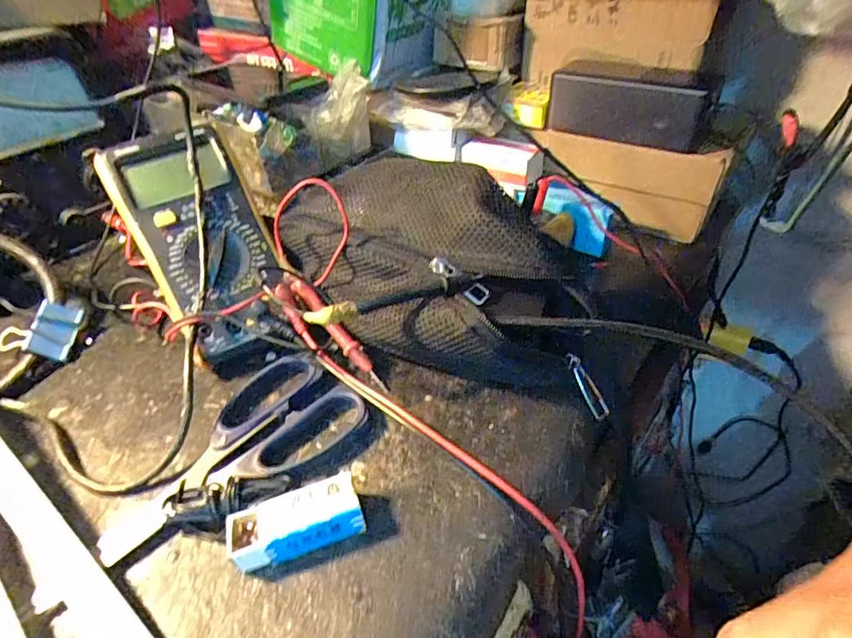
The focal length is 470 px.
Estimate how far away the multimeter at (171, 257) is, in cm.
32.0
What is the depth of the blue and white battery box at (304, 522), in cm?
22.6
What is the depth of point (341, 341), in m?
0.31
